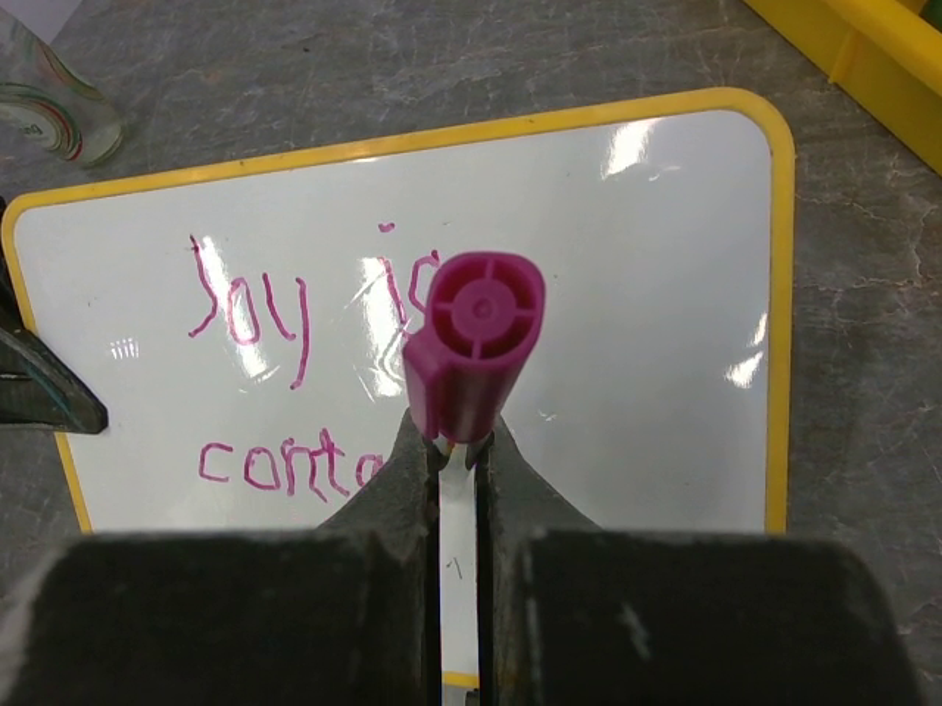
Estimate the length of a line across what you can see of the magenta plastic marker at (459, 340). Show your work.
Real size ≈ 1.3 cm
Endpoints: (424, 326), (522, 367)
Apparent size = sqrt((522 - 424)^2 + (367 - 326)^2) = 106 px
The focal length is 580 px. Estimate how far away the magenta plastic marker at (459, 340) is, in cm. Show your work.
Depth = focal length * real size / apparent size = 580 * 1.3 / 106 = 7.1 cm
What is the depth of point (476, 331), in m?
0.06
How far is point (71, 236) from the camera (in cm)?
23.2
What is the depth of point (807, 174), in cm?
29.5
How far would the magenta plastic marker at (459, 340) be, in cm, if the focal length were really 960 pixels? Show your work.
Depth = focal length * real size / apparent size = 960 * 1.3 / 106 = 11.8 cm
